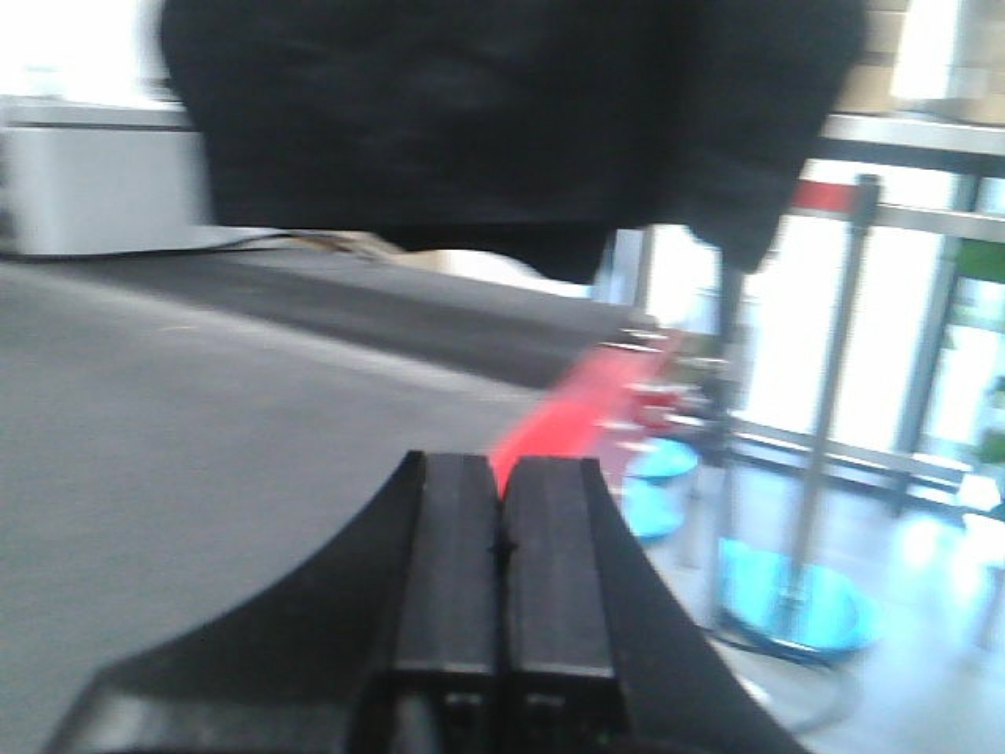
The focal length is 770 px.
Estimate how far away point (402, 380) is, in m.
0.583
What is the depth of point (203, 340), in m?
0.606
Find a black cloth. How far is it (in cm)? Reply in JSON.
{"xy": [503, 110], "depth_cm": 65.9}
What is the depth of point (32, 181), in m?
0.768
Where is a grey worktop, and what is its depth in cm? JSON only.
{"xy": [190, 409], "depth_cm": 49.1}
